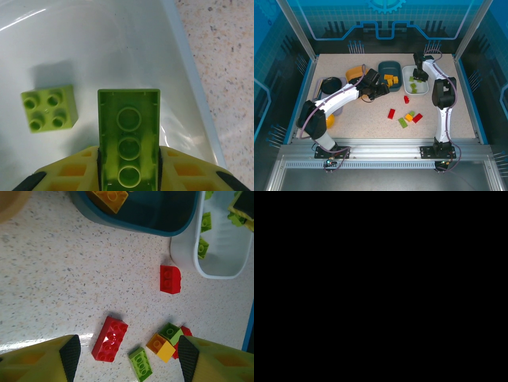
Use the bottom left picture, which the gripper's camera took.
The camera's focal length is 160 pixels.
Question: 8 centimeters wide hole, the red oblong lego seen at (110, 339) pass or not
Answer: yes

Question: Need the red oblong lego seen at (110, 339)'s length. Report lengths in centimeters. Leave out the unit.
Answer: 6.5

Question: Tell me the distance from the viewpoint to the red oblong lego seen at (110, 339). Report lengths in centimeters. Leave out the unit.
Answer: 23.1

